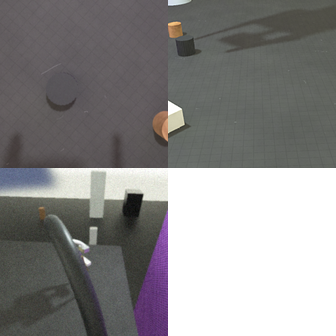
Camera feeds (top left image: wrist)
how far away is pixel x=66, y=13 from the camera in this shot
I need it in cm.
Around 21.7 cm
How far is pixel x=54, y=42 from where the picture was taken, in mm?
Around 218 mm
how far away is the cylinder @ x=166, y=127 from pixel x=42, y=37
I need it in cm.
Around 14.2 cm
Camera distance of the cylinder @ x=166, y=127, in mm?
Around 204 mm
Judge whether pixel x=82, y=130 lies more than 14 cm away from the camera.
Yep
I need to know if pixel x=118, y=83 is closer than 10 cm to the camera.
Nope
